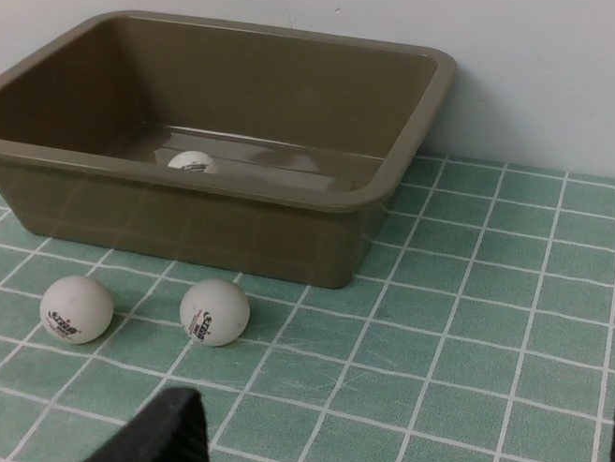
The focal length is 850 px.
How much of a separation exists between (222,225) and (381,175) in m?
0.111

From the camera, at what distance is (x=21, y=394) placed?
1.646 ft

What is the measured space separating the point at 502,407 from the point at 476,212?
0.189 metres

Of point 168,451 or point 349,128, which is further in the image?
point 349,128

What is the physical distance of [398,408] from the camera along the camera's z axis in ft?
1.504

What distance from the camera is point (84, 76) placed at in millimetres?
702

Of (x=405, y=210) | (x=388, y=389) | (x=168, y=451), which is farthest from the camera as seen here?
(x=405, y=210)

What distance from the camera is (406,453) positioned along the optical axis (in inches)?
17.02

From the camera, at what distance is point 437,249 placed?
57.2cm

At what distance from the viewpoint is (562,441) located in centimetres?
42.7

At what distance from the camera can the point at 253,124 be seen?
28.21 inches

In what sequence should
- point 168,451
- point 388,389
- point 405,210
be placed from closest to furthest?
point 168,451 < point 388,389 < point 405,210

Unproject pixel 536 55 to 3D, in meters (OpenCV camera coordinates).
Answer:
(0.168, -0.129, 0.610)

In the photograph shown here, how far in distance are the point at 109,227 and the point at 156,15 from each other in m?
0.204

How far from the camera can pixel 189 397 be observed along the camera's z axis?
11.4 cm

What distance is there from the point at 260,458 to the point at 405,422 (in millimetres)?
78

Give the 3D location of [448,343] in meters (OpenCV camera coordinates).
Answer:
(0.083, 0.066, 0.494)

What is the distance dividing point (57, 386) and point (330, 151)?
290mm

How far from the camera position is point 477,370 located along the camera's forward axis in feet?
1.557

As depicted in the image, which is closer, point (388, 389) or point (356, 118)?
point (388, 389)

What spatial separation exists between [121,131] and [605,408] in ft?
1.534

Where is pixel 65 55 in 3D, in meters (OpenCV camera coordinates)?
(-0.187, -0.136, 0.681)

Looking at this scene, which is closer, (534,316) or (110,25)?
(534,316)
